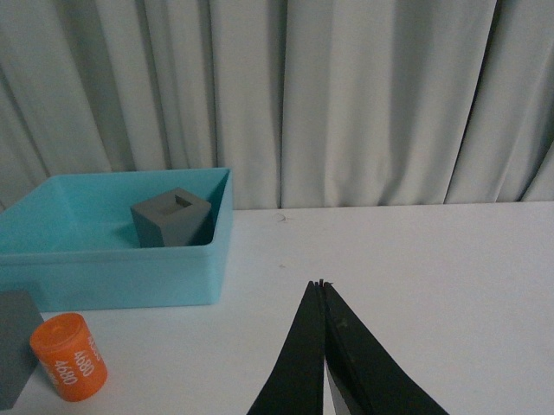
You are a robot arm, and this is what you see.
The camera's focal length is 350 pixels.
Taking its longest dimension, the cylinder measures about 9 cm.
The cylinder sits 32 cm from the camera.
